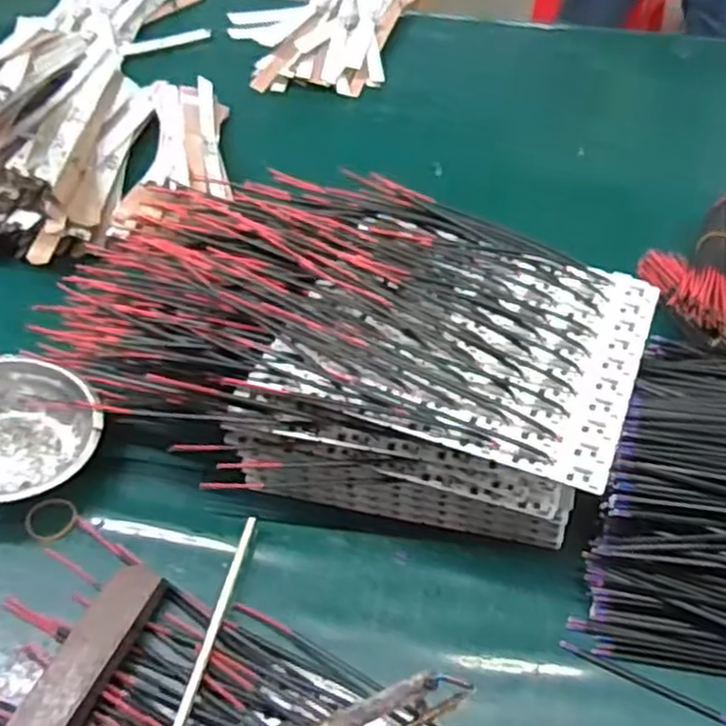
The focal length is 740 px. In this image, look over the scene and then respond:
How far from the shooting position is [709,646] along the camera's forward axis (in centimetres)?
46.6

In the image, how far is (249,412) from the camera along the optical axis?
0.53 metres

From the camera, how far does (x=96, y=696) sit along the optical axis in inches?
18.53

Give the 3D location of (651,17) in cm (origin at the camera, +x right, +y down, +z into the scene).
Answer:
(68.9, -82.1, 173.2)

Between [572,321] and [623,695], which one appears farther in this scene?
[572,321]

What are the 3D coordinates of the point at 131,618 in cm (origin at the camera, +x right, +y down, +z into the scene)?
(-14.7, 16.6, 49.4)

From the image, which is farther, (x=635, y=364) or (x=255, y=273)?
(x=255, y=273)

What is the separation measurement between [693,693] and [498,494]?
0.18 m

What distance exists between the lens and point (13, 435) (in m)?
0.61

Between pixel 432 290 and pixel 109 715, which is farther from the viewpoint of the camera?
pixel 432 290

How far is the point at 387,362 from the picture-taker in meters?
0.51

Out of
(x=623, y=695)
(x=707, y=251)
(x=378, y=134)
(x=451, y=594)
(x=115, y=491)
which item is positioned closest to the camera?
(x=623, y=695)

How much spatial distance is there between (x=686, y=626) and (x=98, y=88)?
31.23 inches

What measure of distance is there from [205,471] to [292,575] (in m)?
0.11

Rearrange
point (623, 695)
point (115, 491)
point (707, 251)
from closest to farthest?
point (623, 695)
point (115, 491)
point (707, 251)

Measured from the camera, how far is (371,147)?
37.36 inches

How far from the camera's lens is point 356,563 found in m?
0.54

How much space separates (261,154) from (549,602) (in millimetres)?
643

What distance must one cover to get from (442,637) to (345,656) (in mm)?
66

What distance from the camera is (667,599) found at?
0.48 m

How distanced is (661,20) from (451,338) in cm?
164.0

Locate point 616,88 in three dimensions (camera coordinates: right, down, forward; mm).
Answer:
(357, -384, 1019)

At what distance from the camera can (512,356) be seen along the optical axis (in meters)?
0.51
